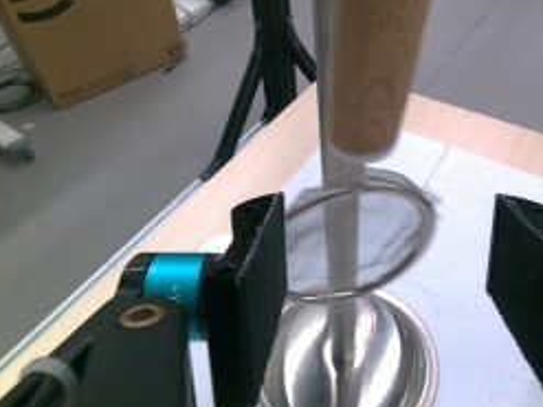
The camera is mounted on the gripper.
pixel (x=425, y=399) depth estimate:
0.34 m
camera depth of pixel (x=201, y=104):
1.73 m
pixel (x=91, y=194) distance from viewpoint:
1.45 m
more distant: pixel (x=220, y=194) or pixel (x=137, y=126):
pixel (x=137, y=126)
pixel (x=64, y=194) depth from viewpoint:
1.46 m
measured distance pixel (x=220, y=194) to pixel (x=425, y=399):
0.30 m
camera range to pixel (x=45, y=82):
1.69 m
